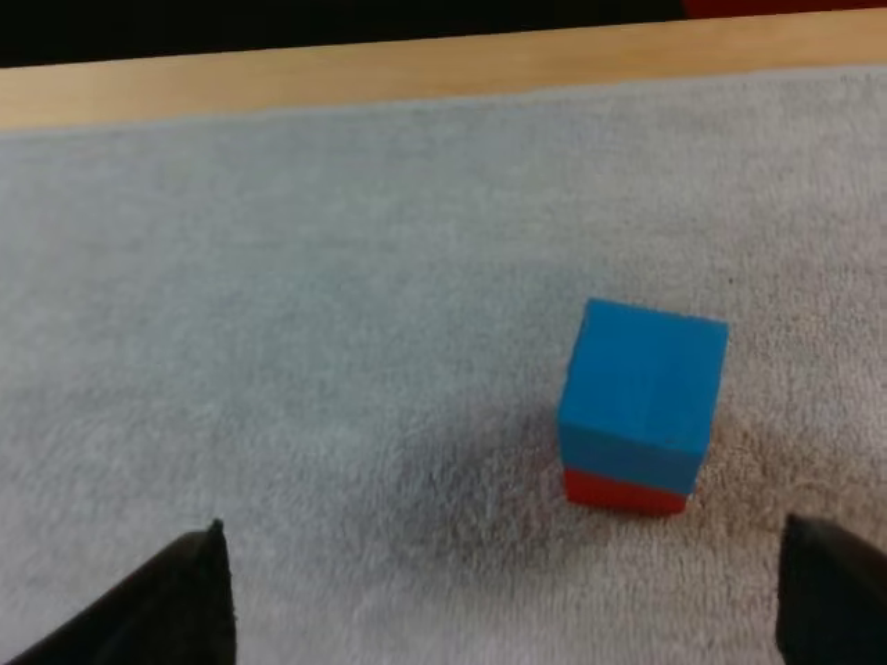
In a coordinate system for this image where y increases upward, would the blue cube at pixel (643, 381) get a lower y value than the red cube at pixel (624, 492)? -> No
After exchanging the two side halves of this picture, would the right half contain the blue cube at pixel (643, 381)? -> No
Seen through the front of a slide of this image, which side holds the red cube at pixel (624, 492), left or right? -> Right
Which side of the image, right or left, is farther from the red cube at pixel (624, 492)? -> Left
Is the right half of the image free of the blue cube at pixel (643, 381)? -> No
